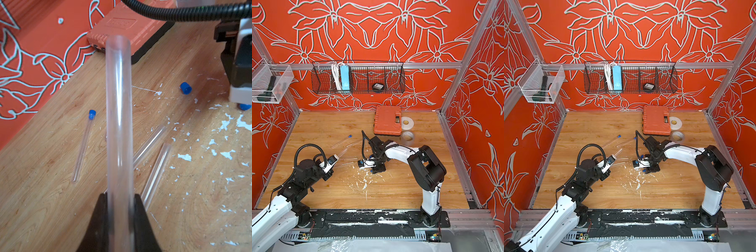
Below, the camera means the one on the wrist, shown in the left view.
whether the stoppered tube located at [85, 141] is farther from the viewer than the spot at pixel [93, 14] No
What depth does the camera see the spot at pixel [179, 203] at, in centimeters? 19 centimeters
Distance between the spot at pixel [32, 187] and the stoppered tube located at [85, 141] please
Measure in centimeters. 16 centimeters
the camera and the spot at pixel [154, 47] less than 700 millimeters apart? Yes
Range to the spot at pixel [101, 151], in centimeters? 29 centimeters
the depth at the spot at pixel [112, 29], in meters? 0.43 meters
